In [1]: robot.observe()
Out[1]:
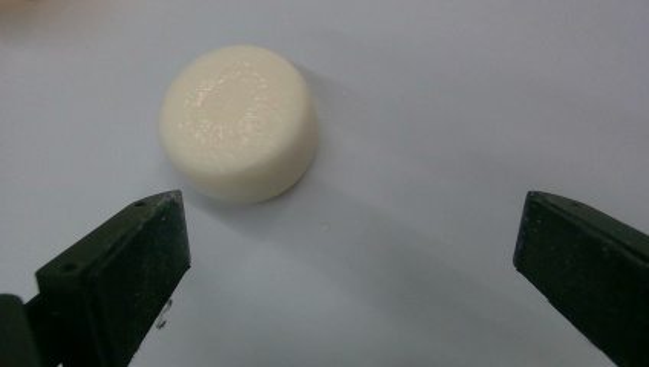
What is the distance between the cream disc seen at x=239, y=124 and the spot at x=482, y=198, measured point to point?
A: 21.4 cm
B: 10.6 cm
B
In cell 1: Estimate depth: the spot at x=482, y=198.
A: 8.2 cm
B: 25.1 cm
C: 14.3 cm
C
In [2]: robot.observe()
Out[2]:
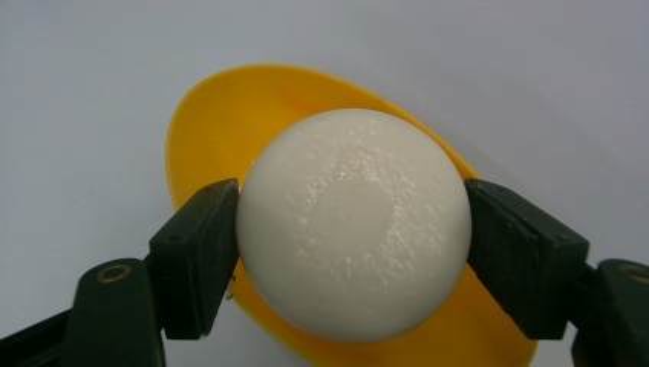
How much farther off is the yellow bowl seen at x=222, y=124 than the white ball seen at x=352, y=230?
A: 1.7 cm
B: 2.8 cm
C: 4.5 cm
C
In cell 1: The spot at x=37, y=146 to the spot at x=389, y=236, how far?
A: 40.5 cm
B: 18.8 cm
B
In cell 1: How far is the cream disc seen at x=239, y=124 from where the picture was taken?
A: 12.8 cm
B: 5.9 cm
A
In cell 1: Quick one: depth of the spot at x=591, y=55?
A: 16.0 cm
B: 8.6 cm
A
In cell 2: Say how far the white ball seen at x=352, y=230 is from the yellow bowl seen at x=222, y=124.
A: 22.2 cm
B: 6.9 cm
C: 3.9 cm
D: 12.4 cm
B
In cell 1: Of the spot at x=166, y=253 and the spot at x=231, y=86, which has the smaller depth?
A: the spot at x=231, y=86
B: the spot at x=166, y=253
B
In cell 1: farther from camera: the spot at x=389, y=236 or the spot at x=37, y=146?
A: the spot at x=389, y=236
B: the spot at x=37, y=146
B
